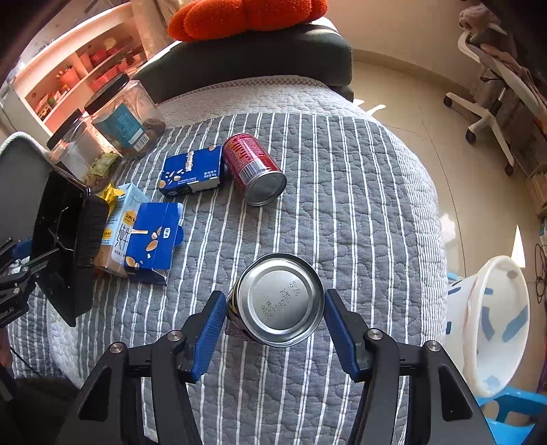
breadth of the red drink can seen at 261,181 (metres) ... 0.047
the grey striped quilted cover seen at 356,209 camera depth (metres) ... 0.233
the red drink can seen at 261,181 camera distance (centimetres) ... 21.2
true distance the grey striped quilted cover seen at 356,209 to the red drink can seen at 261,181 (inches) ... 4.5
